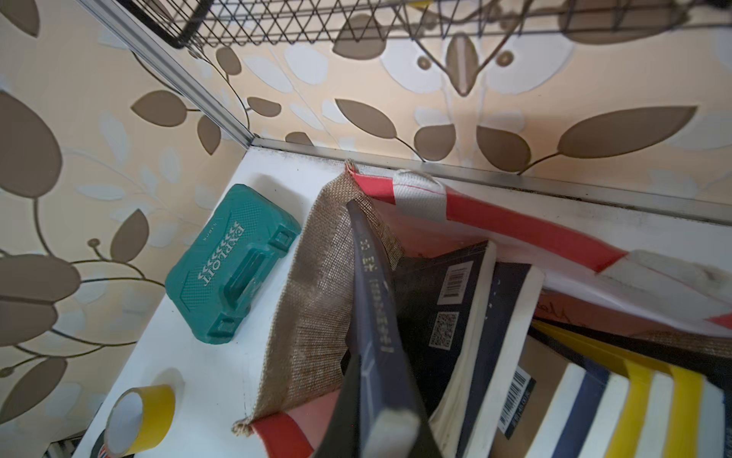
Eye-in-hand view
Q: From the camera's point of view, which is nearer: the green tool case @ x=233, y=261 or pixel x=155, y=273?
A: The green tool case @ x=233, y=261.
Q: Along the viewing direction, how far away is the yellow tape roll @ x=142, y=412? Round it.
A: 43cm.
Q: I want the one farther from the camera, pixel x=586, y=70 or pixel x=522, y=142.
A: Pixel x=522, y=142.
Q: which one is more distant pixel x=669, y=17 or pixel x=583, y=169
A: Pixel x=583, y=169.
